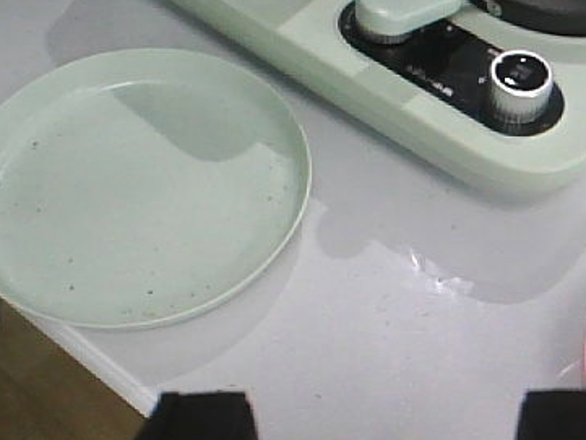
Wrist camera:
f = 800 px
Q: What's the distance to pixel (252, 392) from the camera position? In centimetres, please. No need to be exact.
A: 39 centimetres or so.
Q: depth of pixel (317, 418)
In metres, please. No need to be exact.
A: I'd estimate 0.38 metres.
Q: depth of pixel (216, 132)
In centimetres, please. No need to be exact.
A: 47 centimetres from the camera.
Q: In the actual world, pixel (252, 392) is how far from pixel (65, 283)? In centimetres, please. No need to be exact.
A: About 11 centimetres.
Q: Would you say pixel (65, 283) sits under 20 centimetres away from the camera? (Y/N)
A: N.
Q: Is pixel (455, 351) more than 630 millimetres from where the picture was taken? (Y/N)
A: N.
